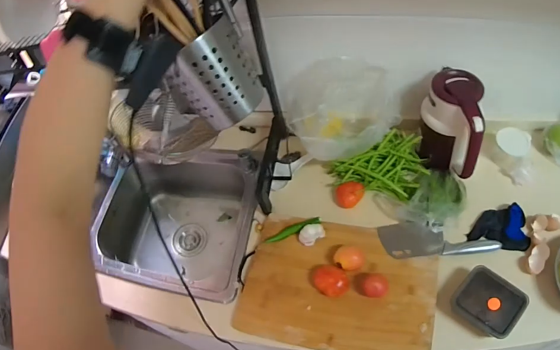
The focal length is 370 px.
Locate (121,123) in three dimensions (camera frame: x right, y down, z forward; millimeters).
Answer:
(-471, -131, 1000)

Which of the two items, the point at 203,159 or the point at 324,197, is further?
the point at 203,159

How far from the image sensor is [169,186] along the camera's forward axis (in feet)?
3.604

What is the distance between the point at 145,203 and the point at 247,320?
0.566m

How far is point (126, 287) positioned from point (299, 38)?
743 millimetres

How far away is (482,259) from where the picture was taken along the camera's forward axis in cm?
65.5

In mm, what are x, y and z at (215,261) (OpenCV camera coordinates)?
(-175, 230, 941)

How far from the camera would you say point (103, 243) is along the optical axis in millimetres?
1000

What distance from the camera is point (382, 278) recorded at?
66.2cm

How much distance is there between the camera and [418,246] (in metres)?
0.713

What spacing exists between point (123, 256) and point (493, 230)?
100.2cm

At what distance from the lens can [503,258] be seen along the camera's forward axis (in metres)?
0.648

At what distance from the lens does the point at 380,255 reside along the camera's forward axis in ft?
2.338

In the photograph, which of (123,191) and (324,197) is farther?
(123,191)

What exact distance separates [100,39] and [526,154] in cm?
92.4

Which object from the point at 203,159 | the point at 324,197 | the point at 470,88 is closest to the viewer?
the point at 470,88

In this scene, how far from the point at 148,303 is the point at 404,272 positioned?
0.585 metres

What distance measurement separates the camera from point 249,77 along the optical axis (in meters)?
0.489

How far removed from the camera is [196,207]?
3.650 ft

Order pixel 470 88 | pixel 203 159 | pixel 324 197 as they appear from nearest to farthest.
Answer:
pixel 470 88
pixel 324 197
pixel 203 159

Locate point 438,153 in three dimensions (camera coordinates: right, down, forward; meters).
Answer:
(0.355, -0.043, 0.766)

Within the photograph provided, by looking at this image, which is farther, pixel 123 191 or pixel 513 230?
pixel 123 191

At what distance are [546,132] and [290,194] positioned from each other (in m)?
0.671
